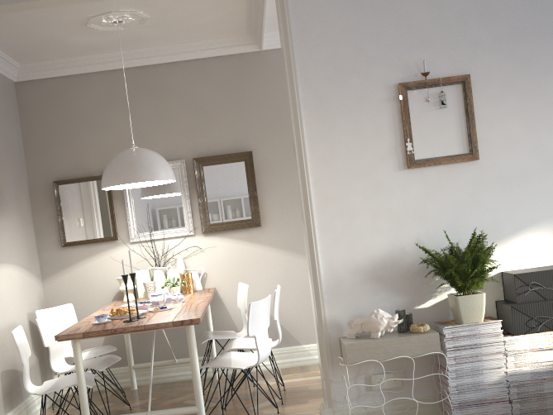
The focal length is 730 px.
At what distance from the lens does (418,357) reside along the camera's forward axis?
4086mm

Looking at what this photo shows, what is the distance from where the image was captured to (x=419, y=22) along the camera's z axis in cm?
412

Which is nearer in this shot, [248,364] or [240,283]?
[248,364]

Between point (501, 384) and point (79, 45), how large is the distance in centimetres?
396

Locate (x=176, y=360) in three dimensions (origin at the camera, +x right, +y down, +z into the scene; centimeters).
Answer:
(-83, 126, 598)

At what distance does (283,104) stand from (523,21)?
2451mm

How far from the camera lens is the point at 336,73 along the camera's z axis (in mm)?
4103

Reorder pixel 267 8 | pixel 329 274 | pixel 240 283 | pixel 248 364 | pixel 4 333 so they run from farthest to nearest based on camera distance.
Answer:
pixel 240 283, pixel 267 8, pixel 4 333, pixel 248 364, pixel 329 274

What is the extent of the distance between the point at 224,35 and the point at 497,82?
103 inches

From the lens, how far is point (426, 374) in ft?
13.4

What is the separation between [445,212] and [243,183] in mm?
2419

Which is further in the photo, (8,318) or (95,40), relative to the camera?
(95,40)

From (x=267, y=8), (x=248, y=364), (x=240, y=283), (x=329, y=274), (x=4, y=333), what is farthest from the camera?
(x=240, y=283)

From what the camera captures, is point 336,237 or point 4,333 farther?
point 4,333

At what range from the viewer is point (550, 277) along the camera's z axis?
12.9ft

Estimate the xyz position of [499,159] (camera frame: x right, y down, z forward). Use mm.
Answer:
(1226, -262, 4126)

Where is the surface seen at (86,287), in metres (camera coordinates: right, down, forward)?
(-1.61, 0.68, 6.13)

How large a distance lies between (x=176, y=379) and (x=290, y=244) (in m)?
1.50

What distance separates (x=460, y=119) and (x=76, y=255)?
3.48 m

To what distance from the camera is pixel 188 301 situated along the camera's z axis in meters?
5.25

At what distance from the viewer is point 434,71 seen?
412cm

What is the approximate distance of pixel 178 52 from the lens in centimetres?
615

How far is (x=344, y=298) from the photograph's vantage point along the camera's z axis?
408 centimetres
